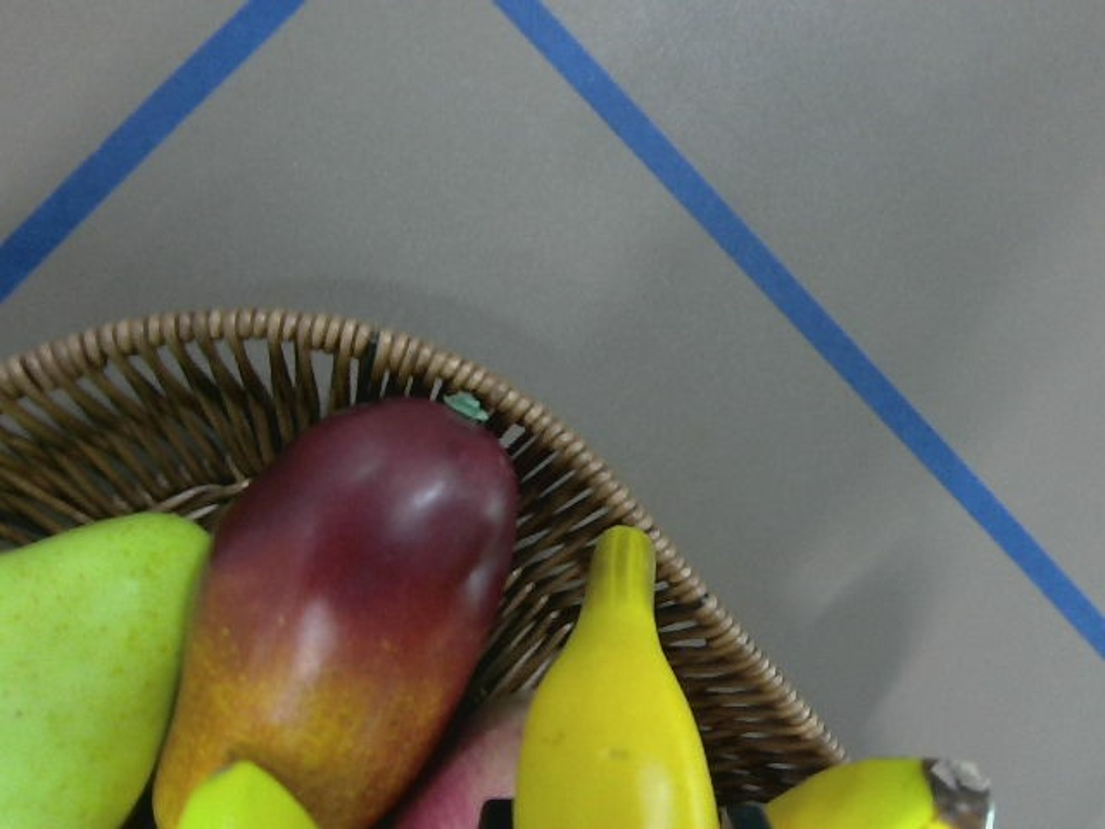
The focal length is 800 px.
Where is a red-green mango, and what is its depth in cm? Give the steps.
Location: (346, 622)
Edge pixels: (195, 593), (481, 655)
Size in pixels = √((481 − 195)² + (655 − 593)²) = 293 px
Real size ≈ 6.2 cm
Distance = focal length × real size ÷ size in pixels = 800 × 6.2 ÷ 293 = 16.9 cm
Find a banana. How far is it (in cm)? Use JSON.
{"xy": [615, 726], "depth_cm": 12.5}
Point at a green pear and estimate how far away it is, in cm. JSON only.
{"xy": [69, 672], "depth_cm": 15.6}
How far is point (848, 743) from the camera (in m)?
0.260
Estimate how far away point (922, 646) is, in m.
0.261
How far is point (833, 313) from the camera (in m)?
0.246
